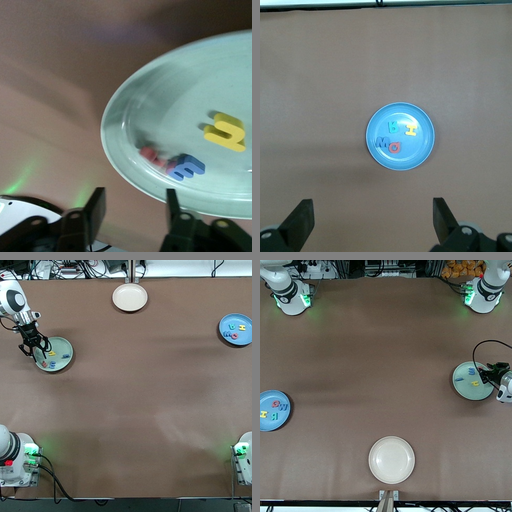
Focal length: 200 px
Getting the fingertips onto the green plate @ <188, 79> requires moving 1.4 in right, 3.8 in up and 1.2 in back.
